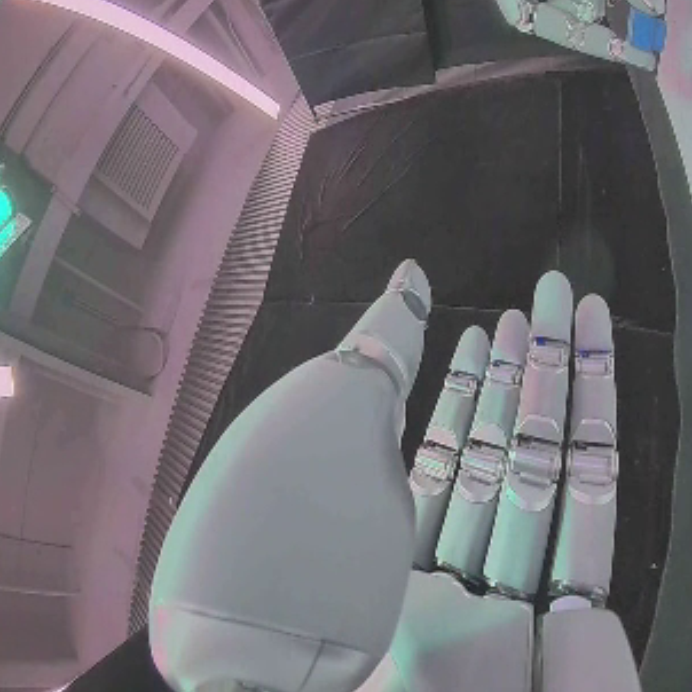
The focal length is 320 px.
> How far would I have to move to get from the point at <301, 205> to the point at <397, 120> in a straight line?
A) 0.72 meters B) 0.50 meters
B)
> Give the depth of the point at <124, 551> relative to the camera.
A) 3.46 meters B) 2.20 meters C) 1.40 meters
C)
> The point at <292, 163> to the point at <127, 143>, how far?
A) 2.03 meters B) 3.76 meters C) 0.59 meters D) 1.10 meters
D)
> camera to the point at <551, 255> distance pls
A) 0.36 meters B) 1.17 meters C) 0.20 meters D) 0.65 meters
D)
